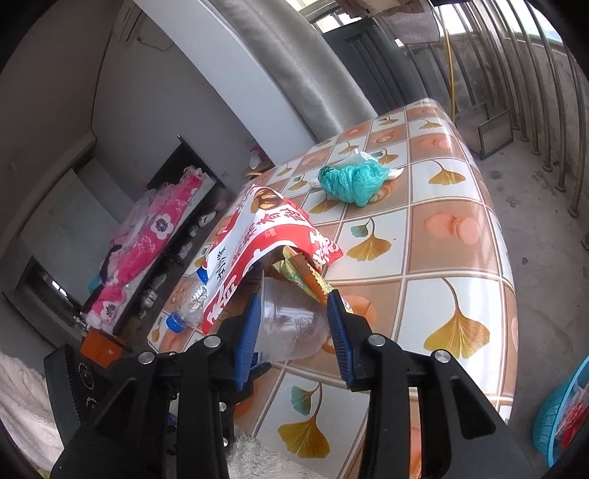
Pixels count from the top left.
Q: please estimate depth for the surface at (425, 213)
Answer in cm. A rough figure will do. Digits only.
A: 23
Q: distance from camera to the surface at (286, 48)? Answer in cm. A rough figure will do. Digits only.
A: 66
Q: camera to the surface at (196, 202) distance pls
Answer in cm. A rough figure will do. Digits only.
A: 224
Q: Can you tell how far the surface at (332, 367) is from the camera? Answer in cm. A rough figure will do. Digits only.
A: 18
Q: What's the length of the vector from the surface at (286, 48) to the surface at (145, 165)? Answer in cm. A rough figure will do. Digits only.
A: 295
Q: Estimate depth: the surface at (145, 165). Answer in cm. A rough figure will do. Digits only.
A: 266
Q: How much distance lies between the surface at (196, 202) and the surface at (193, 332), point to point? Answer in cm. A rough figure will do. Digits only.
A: 218
